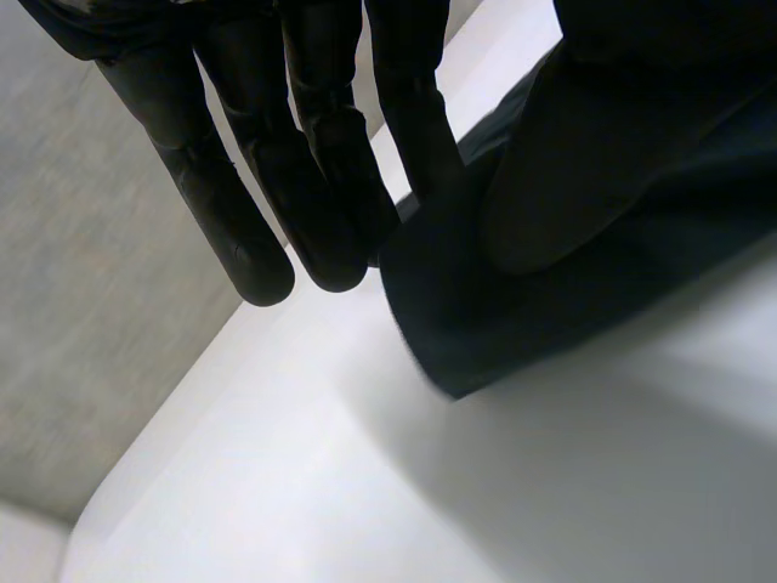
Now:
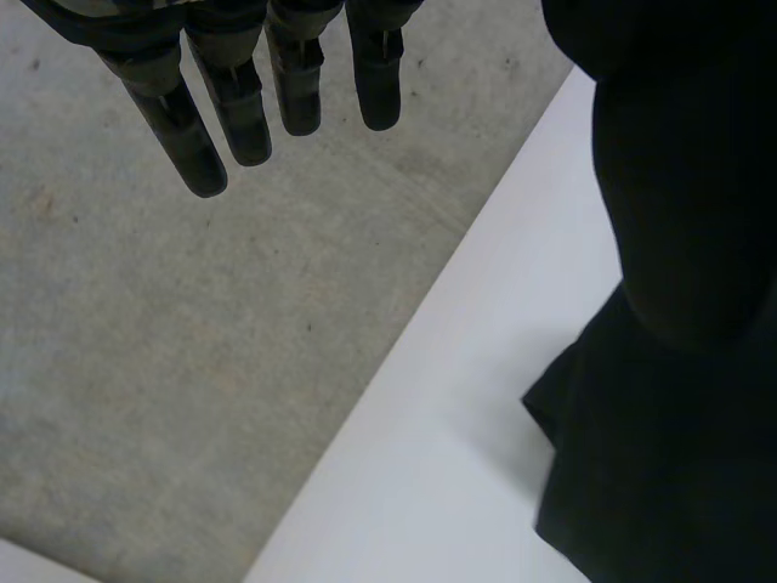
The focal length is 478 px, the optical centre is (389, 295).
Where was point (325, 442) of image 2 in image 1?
[207, 339]
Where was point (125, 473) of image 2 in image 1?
out of view
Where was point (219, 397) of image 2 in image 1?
[86, 279]
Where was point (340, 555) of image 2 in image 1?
[218, 422]
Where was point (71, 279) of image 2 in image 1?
out of view
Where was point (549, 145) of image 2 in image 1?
[458, 57]
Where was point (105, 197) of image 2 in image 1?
out of view
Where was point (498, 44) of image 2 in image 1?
out of view
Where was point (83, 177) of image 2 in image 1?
out of view
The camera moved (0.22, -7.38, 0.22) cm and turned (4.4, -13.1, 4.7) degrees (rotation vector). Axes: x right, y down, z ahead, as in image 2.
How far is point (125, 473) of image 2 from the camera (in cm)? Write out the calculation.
Same point in image 1: out of view, so can't triangulate
Depth ~ 53.3 cm
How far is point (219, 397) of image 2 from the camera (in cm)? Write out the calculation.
Same point in image 1: (86, 279)
Lens distortion: small
Corrected for the turn = (86, 279) rotated by (-4.4, 13.1, -4.7) degrees = (223, 334)
Disparity in y = 334 - 397 = -63 px
Pixels from centre = 334 - 295 = 39 px
Depth = (focal length * move down - pixels from centre * move ahead) / disparity = (478 * (-7.38) - 39 * 0.22) / (-63) = (-3527.64 - 8.58) / (-63) = -3536.22 / (-63) = 56.1 cm
